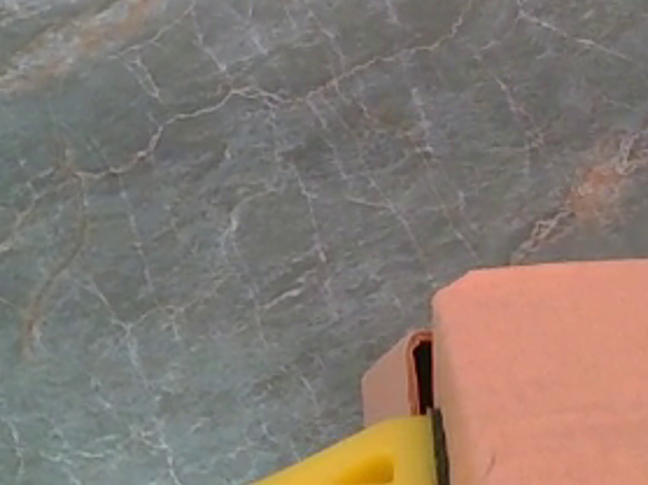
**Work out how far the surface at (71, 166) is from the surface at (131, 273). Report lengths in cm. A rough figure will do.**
Estimated: 3 centimetres.

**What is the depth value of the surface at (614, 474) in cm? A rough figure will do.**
That's 7 centimetres.

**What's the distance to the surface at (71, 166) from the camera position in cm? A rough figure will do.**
Around 20 centimetres.

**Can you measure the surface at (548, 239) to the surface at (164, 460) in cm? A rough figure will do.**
~9 centimetres

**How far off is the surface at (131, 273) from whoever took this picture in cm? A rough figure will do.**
Estimated at 20 centimetres.

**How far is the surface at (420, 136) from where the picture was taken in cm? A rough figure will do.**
It's roughly 21 centimetres from the lens.

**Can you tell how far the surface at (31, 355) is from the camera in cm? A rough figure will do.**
Roughly 20 centimetres from the viewpoint.

